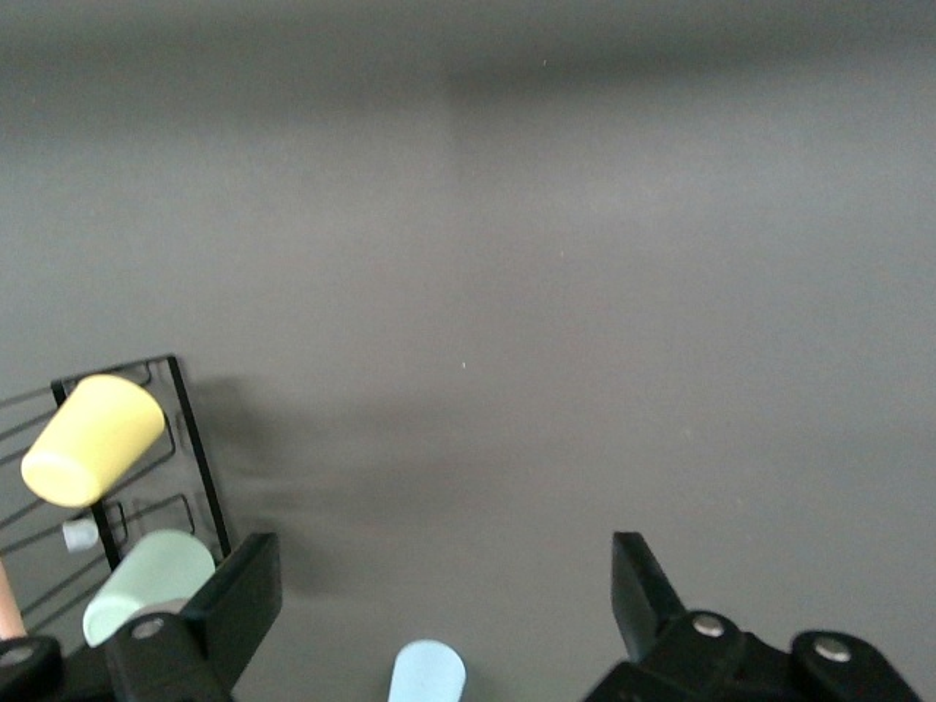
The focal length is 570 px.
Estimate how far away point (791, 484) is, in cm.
52.6
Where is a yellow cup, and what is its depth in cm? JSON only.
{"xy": [108, 420], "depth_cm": 45.8}
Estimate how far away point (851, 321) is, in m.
0.49
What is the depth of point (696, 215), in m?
0.49
